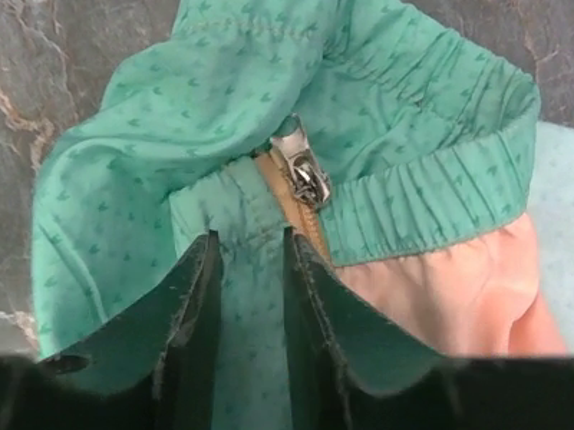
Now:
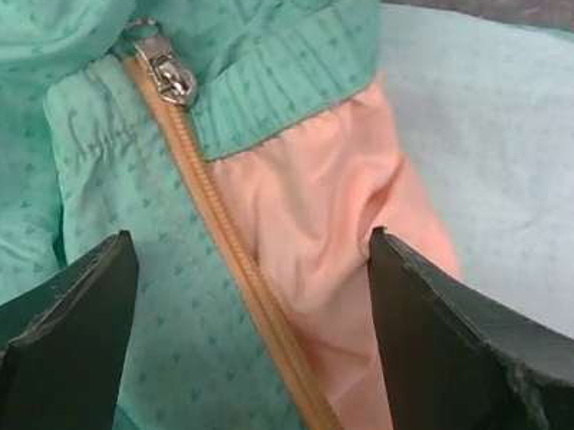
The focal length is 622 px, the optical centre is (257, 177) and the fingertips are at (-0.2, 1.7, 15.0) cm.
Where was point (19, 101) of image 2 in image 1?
[154, 192]
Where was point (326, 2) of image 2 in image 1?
[471, 116]
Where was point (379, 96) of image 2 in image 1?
[528, 227]
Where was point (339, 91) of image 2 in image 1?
[492, 220]
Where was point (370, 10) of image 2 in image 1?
[529, 138]
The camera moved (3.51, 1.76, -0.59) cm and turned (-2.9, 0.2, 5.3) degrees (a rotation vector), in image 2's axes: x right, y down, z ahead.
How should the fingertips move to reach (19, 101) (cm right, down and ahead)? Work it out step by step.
Same point in image 1: (154, 192)
Lens distortion: small
Without the rotation = (154, 192) rotated by (2.9, -0.2, -5.3) degrees = (152, 170)
Disparity in x = 152 - 19 = 133 px
Pixels from centre = 152 - 257 = -105 px
Depth = (focal length × move right - pixels from centre × move ahead) / disparity = (622 × 3.51 - (-105) × (-0.59)) / 133 = (2183.22 - 61.95) / 133 = 2121.27 / 133 = 15.9 cm
Right of the camera = (x - centre x) × depth / focal length = (19 - 257) × 15.9 / 622 = -6.1 cm
Down from the camera = (y - centre y) × depth / focal length = (101 - 177) × 15.9 / 622 = -1.9 cm
From the fingertips = (right, down, depth) - fingertips = (-6.1, -1.9, 15.9) - (-0.2, 1.7, 15.0) = (-5.9, -3.6, 0.9) cm
Between the fingers? no
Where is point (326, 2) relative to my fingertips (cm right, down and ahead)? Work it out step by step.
Same point in image 1: (471, 116)
Lens distortion: small
Without the rotation = (471, 116) rotated by (2.9, -0.2, -5.3) degrees = (462, 65)
Disparity in x = 462 - 326 = 136 px
Pixels from centre = 462 - 257 = 205 px
Depth = (focal length × move right - pixels from centre × move ahead) / disparity = (622 × 3.51 - 205 × (-0.59)) / 136 = (2183.22 - (-120.95)) / 136 = 2304.17 / 136 = 16.9 cm
Right of the camera = (x - centre x) × depth / focal length = (326 - 257) × 16.9 / 622 = 1.9 cm
Down from the camera = (y - centre y) × depth / focal length = (2 - 177) × 16.9 / 622 = -4.8 cm
From the fingertips = (right, down, depth) - fingertips = (1.9, -4.8, 16.9) - (-0.2, 1.7, 15.0) = (2.1, -6.5, 1.9) cm
Between the fingers? no
